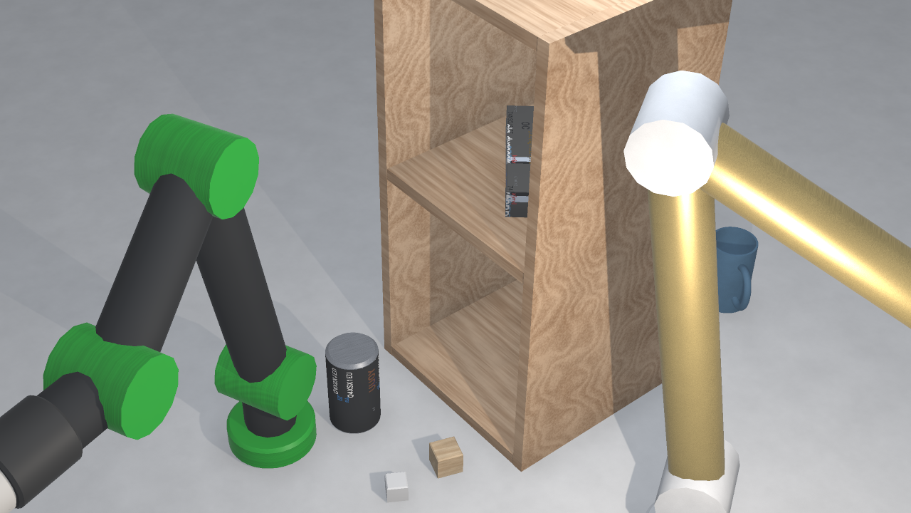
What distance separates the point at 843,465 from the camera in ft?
5.34

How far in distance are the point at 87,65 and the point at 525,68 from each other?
3.408ft

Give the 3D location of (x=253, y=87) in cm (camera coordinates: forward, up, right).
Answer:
(230.4, 30.0, -36.0)

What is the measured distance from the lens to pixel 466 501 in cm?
157.5

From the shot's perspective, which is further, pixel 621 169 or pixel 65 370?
pixel 621 169

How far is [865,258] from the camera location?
1.18m

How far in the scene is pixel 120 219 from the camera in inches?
78.77

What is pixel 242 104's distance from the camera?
226.0 cm

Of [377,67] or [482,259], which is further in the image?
[482,259]

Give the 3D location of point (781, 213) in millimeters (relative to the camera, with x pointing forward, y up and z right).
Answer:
(1174, 39, 295)

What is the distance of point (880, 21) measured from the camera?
251.7 centimetres

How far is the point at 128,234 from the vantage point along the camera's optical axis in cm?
197.3

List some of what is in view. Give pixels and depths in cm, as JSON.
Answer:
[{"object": "cube", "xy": [445, 457], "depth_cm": 158.6}]

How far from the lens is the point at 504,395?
169.3cm

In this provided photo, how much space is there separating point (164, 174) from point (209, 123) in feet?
3.13

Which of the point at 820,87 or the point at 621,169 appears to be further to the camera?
the point at 820,87

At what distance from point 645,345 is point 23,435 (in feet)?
2.66

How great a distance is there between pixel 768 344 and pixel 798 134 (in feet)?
1.79
